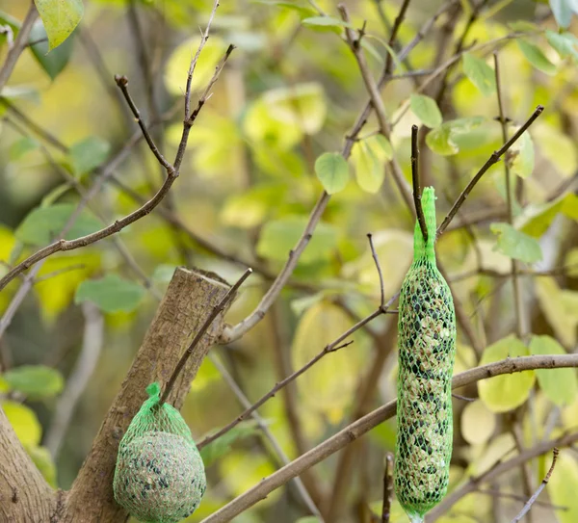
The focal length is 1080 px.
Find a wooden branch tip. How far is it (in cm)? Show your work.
Position in the image: (202, 332)
Edges: (159, 404), (249, 268)
Apparent size = √((249 − 159)² + (404 − 268)²) = 163 px
Physical size ≈ 11.1 cm
Distance from the camera = focal length × physical size ÷ apparent size = 1080 × 11.1 ÷ 163 = 73.5 cm
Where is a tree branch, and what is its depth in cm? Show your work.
Position in the image: (486, 168)
Edges: (436, 235), (541, 105)
Apparent size = √((541 − 436)² + (235 − 105)²) = 167 px
Physical size ≈ 11.3 cm
Distance from the camera = focal length × physical size ÷ apparent size = 1080 × 11.3 ÷ 167 = 73.1 cm
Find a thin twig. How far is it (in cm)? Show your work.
Position in the image: (511, 212)
Edges: (495, 52), (520, 339)
Apparent size = √((520 − 495)² + (339 − 52)²) = 288 px
Physical size ≈ 25.4 cm
Distance from the camera = focal length × physical size ÷ apparent size = 1080 × 25.4 ÷ 288 = 95.2 cm
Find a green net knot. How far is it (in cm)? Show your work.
Position in the image: (430, 227)
Edges: (423, 258), (430, 187)
Apparent size = √((430 − 423)² + (258 − 187)²) = 71 px
Physical size ≈ 4.9 cm
Distance from the camera = focal length × physical size ÷ apparent size = 1080 × 4.9 ÷ 71 = 74.5 cm
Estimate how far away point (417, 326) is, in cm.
73.5
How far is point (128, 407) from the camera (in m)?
0.79
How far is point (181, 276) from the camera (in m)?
0.80
